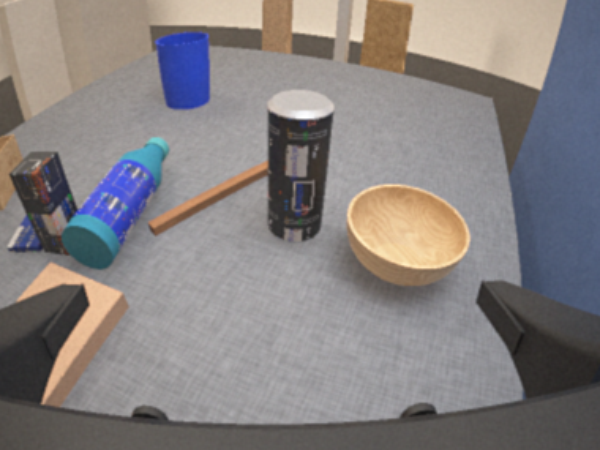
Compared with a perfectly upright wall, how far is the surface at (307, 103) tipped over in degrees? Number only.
89
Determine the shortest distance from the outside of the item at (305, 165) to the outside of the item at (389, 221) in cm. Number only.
2.6
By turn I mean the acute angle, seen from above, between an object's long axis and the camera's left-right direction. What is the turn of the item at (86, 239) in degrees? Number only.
84
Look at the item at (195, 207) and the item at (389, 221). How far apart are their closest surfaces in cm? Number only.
13.5
